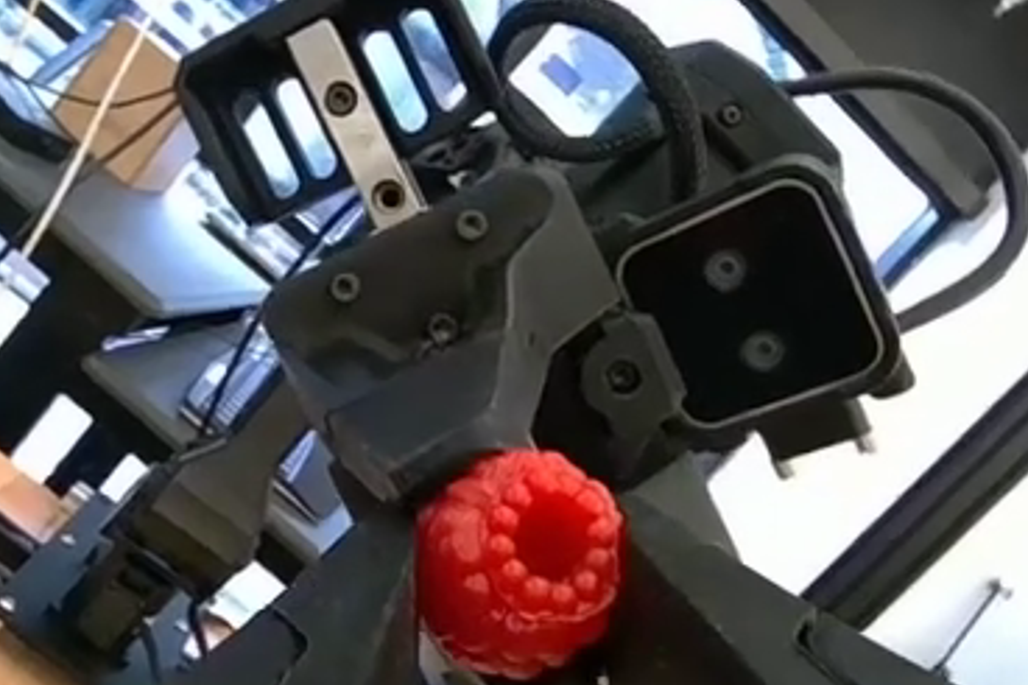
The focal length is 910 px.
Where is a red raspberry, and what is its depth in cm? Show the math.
Location: (523, 527)
Edges: (519, 451), (519, 678)
Span in pixels = 678 - 451 = 227 px
Real span: about 2.4 cm
Depth = focal length * real span / span in pixels = 910 * 2.4 / 227 = 9.6 cm
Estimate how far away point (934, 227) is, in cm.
321.4
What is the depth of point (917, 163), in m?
3.153
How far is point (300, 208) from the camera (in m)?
0.189
